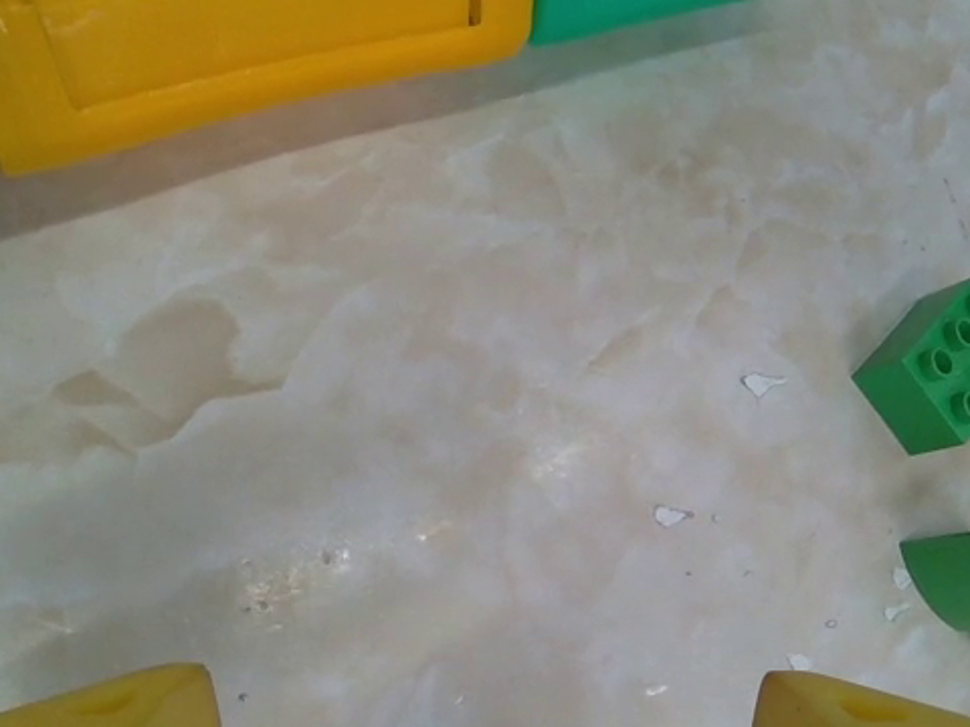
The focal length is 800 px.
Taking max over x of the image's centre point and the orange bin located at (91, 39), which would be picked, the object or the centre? The centre.
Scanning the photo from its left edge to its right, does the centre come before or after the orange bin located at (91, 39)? After.
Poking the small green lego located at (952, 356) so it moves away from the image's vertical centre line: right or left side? Left.
